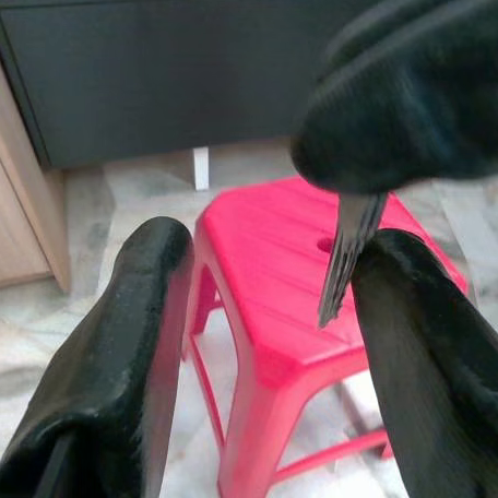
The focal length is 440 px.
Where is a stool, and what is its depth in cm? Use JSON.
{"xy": [263, 236], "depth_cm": 55.7}
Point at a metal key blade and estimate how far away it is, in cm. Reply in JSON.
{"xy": [360, 213], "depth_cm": 8.1}
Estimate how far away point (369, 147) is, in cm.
6.4
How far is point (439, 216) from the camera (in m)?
1.231
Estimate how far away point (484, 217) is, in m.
1.235
